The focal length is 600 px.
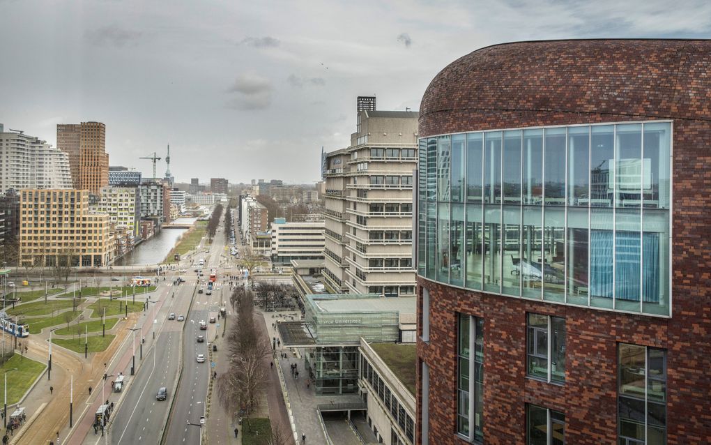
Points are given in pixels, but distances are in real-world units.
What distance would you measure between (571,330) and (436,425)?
22.8 ft

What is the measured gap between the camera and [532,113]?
17.7 meters

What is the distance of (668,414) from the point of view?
1555cm

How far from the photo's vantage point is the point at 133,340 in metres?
71.9

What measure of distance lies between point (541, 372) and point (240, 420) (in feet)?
126

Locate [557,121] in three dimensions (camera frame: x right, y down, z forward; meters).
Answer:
(5.82, -2.91, 17.20)

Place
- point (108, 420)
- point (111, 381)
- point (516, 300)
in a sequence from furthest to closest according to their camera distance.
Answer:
point (111, 381)
point (108, 420)
point (516, 300)

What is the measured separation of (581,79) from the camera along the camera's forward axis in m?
16.8

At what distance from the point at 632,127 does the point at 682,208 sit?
98.5 inches

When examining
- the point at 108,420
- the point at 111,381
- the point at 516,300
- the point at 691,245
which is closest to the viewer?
the point at 691,245

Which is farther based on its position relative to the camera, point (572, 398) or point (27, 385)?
point (27, 385)

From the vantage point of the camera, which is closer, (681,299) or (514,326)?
(681,299)

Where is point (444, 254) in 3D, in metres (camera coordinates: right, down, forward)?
(3.04, 1.08, 20.39)

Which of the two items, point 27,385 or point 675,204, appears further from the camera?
point 27,385

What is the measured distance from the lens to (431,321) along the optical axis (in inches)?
844

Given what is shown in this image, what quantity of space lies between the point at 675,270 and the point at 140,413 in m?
48.5

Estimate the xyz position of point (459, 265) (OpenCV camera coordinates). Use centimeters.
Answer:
(343, 142, 1977)

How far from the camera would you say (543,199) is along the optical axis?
17.7m

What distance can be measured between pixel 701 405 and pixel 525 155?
319 inches

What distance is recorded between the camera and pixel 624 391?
16.2 m

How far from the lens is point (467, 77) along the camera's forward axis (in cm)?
1950

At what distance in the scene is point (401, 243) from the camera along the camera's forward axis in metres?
71.8

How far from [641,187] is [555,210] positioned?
2.40 meters
